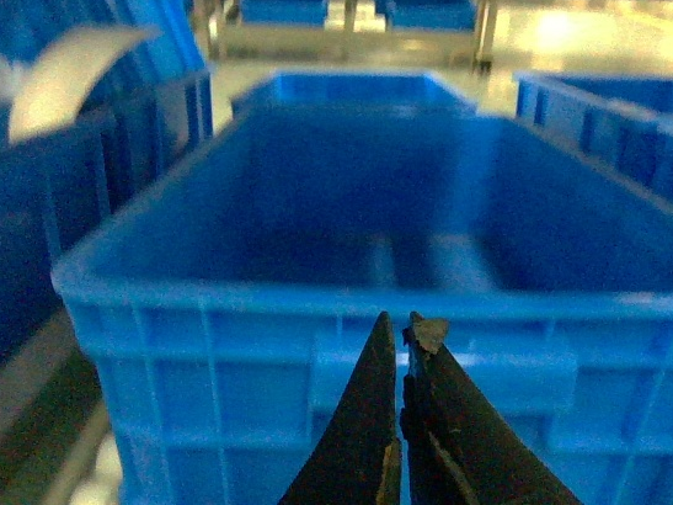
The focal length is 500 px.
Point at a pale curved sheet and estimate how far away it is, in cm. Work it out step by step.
Position in the image: (70, 74)
Edges: (7, 136), (121, 25)
Apparent size = √((121 - 7)² + (136 - 25)²) = 159 px
Actual size ≈ 17.0 cm
Depth = focal length × actual size / apparent size = 500 × 17.0 / 159 = 53.5 cm
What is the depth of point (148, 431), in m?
0.218
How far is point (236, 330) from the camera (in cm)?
19.6
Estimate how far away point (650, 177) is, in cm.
56.9
